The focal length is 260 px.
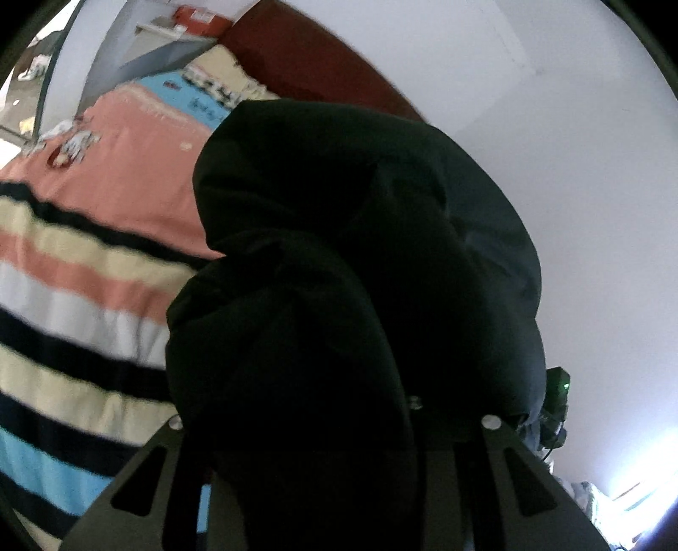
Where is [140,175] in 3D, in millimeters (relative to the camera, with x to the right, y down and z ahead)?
(-333, -187, 322)

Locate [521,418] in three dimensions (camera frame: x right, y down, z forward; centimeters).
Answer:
(7.8, 5.6, 7.7)

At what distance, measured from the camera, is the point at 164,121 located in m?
0.460

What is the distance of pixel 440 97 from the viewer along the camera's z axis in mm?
1263

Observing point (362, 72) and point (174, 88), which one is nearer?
point (174, 88)

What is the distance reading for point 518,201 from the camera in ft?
3.297

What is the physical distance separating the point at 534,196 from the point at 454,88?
91.7 cm

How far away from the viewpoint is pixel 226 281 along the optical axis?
84mm

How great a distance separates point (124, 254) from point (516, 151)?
1676 millimetres

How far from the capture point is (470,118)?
1380mm

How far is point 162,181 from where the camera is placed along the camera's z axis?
0.361 meters

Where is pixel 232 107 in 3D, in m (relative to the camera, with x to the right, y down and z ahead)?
(-0.402, -0.691, 0.783)

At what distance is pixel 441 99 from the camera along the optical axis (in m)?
1.276

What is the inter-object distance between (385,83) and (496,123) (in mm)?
769

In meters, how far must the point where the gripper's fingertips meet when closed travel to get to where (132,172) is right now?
0.450

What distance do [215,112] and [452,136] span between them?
5.074ft

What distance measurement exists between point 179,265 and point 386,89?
57.19 inches

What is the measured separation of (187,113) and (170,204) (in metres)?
0.483

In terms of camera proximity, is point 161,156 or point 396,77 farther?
point 396,77

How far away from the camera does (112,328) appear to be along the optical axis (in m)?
0.195

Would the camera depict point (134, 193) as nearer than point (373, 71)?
Yes

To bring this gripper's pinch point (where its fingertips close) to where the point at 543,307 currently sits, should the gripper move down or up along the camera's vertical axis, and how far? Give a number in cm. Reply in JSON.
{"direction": "down", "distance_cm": 5.5}

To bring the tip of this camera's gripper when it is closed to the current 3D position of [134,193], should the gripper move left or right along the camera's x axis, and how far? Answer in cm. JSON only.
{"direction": "left", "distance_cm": 31.2}

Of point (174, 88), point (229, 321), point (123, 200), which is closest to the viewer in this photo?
point (229, 321)

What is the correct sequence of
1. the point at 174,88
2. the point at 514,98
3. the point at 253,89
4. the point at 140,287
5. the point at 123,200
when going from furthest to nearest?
the point at 514,98
the point at 253,89
the point at 174,88
the point at 123,200
the point at 140,287

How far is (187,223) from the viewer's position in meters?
0.355

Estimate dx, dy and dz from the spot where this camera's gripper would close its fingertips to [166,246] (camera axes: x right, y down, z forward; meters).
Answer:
(-0.230, -0.087, 0.168)
